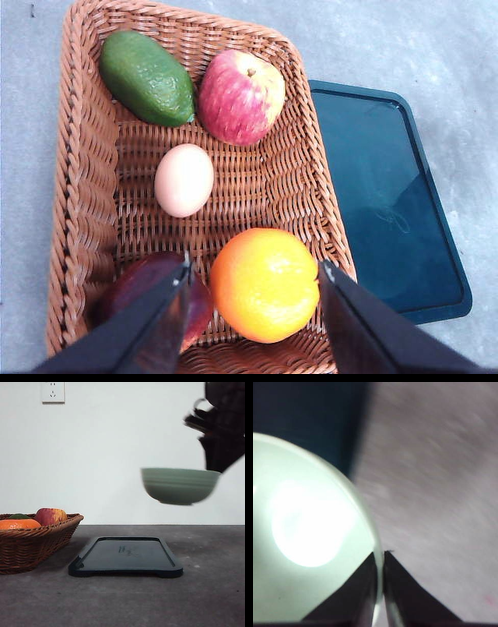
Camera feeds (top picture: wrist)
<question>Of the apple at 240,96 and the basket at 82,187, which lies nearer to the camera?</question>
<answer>It looks like the basket is nearer.</answer>
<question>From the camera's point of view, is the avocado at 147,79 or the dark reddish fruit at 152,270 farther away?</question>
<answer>The farther one is the avocado.</answer>
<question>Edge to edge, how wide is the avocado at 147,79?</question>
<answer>Around 2.1 inches across.</answer>
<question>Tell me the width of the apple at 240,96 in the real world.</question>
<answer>Around 2.6 inches across.</answer>
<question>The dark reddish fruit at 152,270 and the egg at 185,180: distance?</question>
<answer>It comes to 2.8 inches.</answer>
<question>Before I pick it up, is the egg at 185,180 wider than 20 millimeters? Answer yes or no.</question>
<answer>yes</answer>
